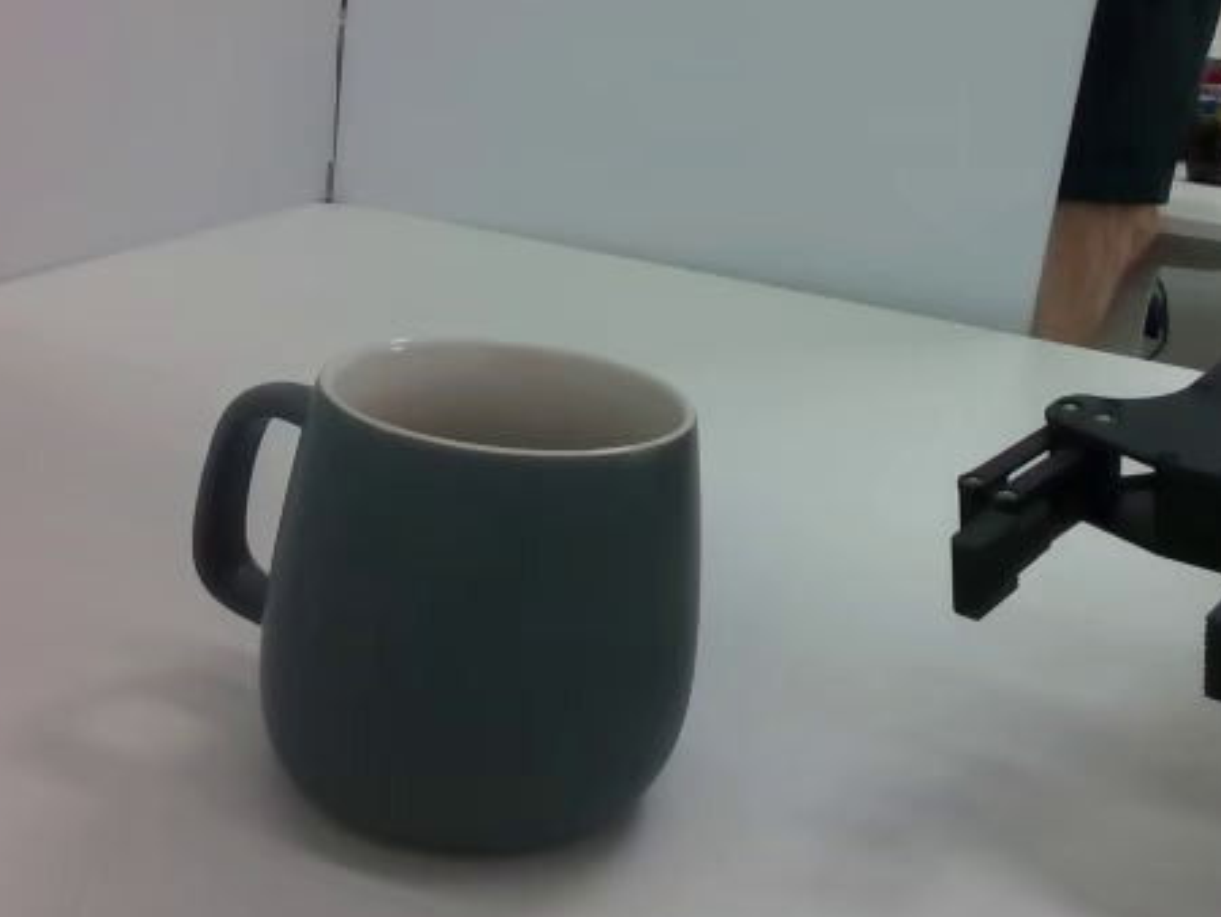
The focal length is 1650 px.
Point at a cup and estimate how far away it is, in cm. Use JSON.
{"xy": [473, 609], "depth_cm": 32.8}
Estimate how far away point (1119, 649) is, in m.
0.489
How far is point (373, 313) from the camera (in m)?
0.749
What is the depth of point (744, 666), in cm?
44.6
